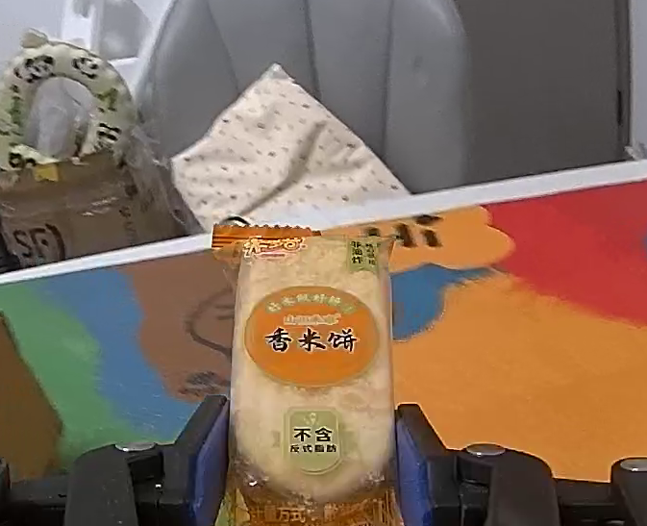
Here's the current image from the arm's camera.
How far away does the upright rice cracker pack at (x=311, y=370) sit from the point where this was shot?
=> I'd estimate 145 millimeters.
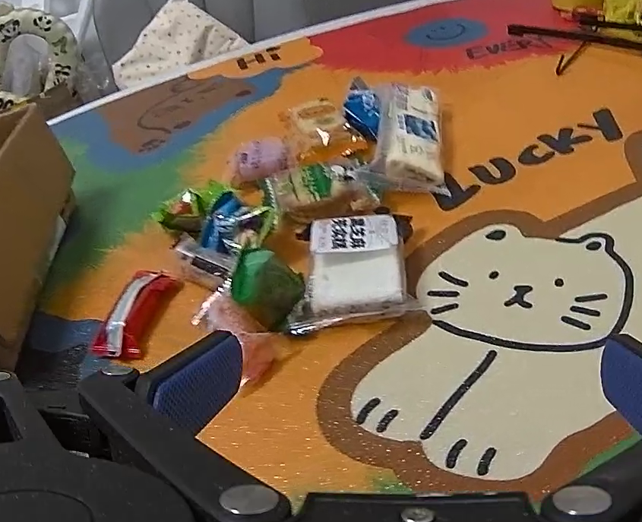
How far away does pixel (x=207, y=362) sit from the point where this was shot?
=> I'd estimate 118 millimeters.
